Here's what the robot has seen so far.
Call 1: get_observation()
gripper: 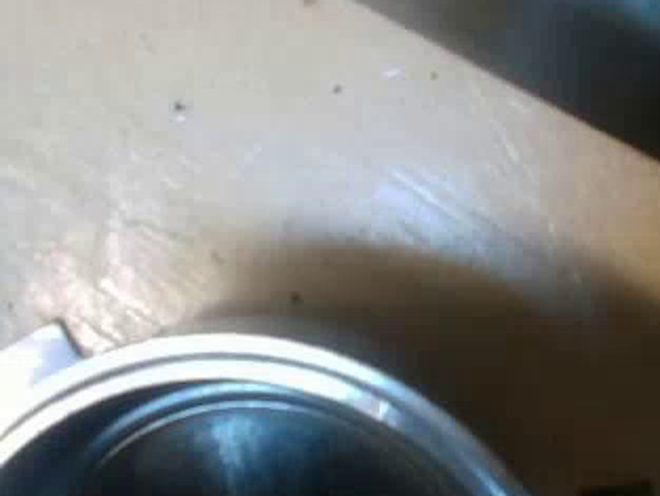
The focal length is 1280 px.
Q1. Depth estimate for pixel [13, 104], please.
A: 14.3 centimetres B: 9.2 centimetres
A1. A

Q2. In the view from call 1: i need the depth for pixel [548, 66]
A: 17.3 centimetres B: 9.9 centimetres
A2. B

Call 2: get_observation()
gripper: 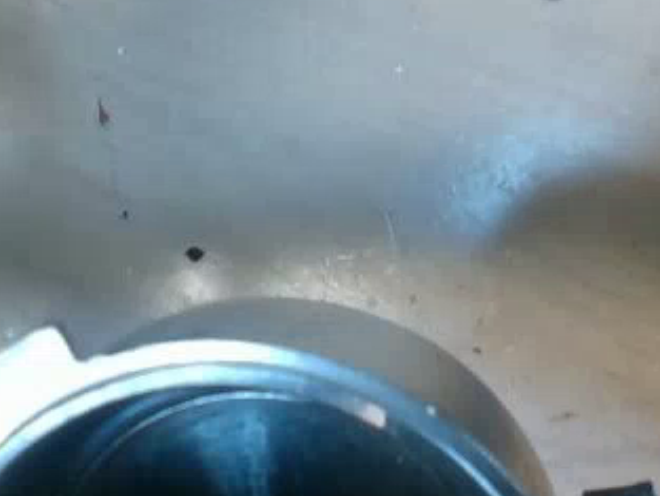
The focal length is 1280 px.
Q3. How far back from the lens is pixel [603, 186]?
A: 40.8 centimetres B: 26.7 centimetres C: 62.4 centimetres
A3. B

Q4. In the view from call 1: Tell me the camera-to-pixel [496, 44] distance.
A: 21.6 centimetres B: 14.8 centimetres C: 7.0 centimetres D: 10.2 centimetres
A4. D

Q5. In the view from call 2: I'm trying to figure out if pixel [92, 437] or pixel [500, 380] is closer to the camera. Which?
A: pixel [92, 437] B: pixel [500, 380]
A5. A

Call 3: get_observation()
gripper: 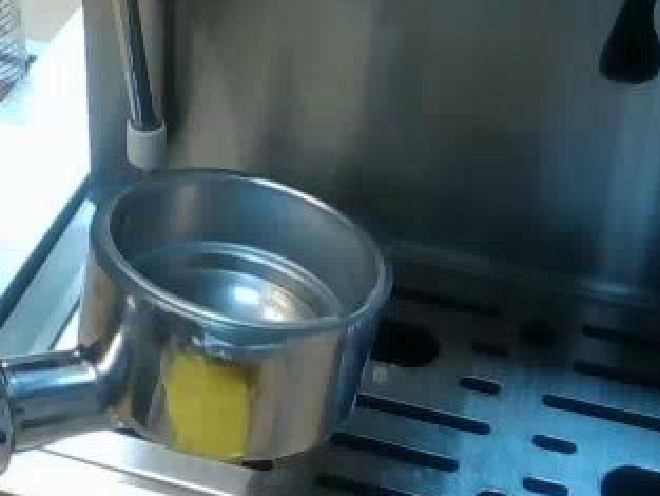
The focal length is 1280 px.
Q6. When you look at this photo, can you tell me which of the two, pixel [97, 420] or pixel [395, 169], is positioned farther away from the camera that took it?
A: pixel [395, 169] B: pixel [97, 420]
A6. A

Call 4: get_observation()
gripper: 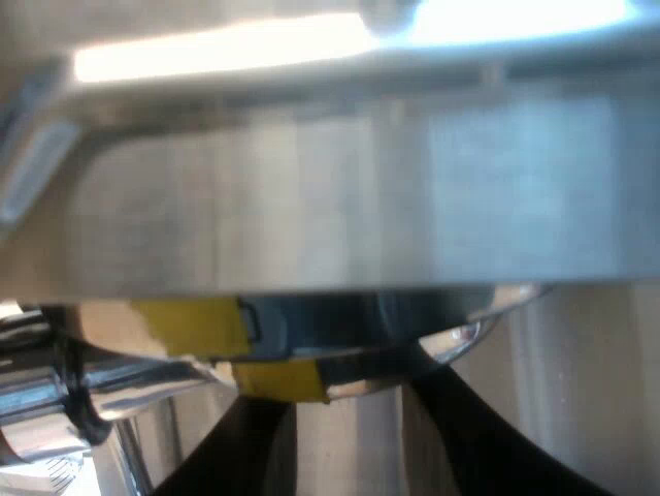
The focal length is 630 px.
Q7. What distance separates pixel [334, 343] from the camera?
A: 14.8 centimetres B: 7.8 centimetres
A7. B

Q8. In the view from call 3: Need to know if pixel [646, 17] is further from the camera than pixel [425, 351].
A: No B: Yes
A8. A

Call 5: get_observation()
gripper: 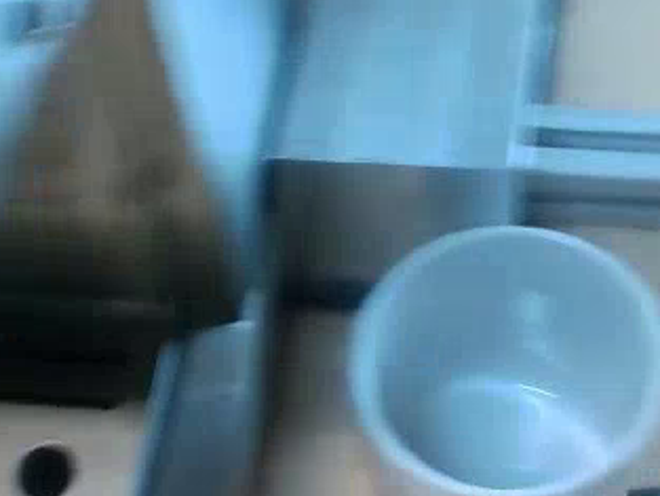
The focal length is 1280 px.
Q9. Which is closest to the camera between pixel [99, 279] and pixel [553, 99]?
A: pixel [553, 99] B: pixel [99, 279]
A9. B

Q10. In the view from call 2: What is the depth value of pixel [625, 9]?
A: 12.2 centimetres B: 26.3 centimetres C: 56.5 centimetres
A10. B

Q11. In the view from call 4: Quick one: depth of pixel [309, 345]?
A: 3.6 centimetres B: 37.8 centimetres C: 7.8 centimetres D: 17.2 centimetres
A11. C

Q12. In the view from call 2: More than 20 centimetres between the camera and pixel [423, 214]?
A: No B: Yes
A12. B

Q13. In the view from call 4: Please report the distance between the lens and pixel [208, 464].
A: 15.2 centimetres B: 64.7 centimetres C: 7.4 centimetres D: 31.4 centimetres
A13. C

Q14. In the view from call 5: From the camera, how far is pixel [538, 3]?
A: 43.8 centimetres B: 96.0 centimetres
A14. A

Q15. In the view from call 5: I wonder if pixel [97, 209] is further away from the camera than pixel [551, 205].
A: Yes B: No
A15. B

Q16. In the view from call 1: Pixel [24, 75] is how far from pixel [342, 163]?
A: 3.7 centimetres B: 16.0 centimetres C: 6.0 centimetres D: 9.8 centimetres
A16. A

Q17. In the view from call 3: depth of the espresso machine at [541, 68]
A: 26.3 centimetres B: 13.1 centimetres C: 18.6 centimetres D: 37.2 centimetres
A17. D

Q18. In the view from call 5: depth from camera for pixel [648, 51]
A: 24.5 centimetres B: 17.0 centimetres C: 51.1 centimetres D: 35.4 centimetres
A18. C

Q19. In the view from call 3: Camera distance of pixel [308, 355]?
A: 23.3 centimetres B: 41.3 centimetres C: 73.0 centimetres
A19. A

